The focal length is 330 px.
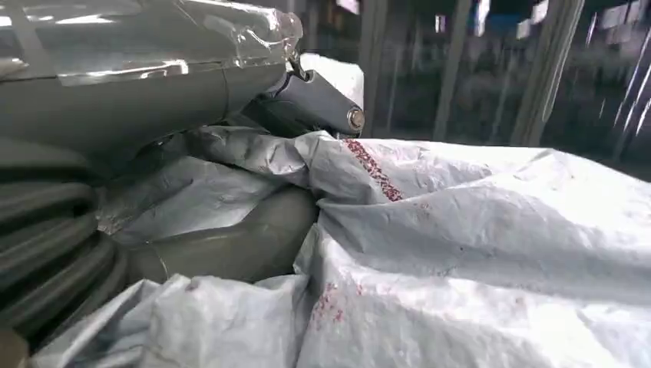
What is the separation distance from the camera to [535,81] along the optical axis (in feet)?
6.818

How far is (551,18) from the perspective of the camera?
1957mm
